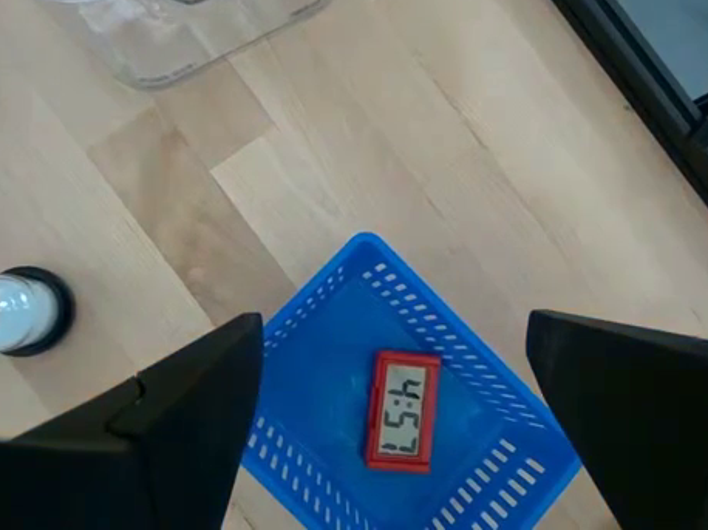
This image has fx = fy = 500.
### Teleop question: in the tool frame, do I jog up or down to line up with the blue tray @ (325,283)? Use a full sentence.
In the gripper's frame, the vertical direction toward the blue tray @ (325,283) is down.

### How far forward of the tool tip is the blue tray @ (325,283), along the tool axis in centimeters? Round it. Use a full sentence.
Moving straight along its axis, the tool tip reaches the level of the blue tray @ (325,283) after 12 centimetres.

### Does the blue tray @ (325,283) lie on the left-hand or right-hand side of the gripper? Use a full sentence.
With the gripper as reference, the blue tray @ (325,283) sits to the left.

